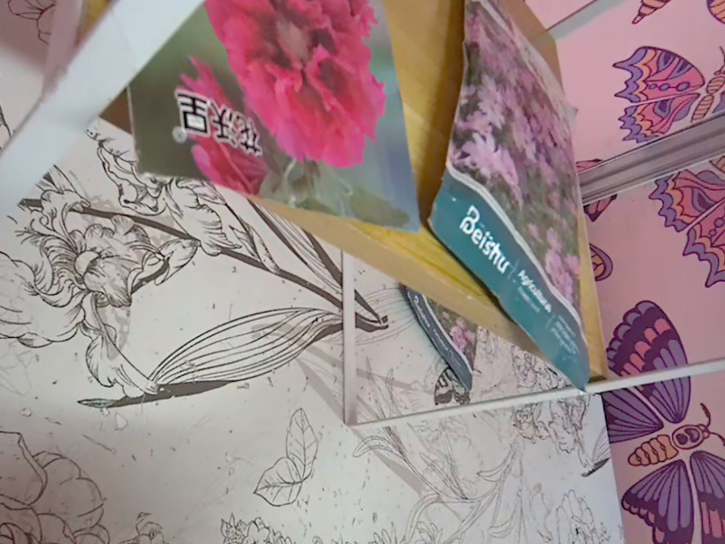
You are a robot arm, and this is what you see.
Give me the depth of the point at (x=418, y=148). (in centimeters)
The camera is 22.7 centimeters from the point at (x=418, y=148).

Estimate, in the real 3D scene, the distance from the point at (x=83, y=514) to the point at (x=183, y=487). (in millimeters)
Looks like 57 millimeters.

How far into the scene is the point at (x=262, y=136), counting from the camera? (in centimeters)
15.2 centimeters, roughly.

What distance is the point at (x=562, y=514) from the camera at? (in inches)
It's 25.2 inches away.

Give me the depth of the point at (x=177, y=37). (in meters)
Approximately 0.137 meters.

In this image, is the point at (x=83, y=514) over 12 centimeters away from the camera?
Yes

